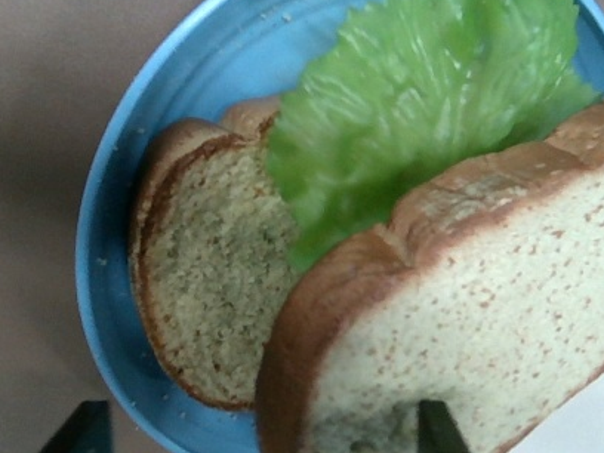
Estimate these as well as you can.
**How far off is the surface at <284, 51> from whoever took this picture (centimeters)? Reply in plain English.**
The depth of the surface at <284, 51> is 16.7cm.

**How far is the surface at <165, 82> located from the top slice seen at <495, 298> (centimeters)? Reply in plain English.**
The Euclidean distance from the surface at <165, 82> to the top slice seen at <495, 298> measures 9.9cm.

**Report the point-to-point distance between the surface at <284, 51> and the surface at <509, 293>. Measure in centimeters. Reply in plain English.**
The estimated distance from the surface at <509, 293> to the surface at <284, 51> is 9.2cm.

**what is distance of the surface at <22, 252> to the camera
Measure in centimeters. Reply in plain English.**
The surface at <22, 252> lies at roughly 17.4cm from the camera.

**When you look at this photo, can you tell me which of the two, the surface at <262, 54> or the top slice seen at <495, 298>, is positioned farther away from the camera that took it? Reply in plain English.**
As for the surface at <262, 54> and the top slice seen at <495, 298>, the farther away is the surface at <262, 54>.

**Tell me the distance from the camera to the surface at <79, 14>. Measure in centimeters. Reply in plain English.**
From the lens, the surface at <79, 14> is about 15.2cm away.

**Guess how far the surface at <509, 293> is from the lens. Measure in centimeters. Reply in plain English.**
By my estimate, the surface at <509, 293> is 13.2cm from the camera.

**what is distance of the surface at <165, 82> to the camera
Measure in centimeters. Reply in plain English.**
The surface at <165, 82> sits 15.0cm from the camera.

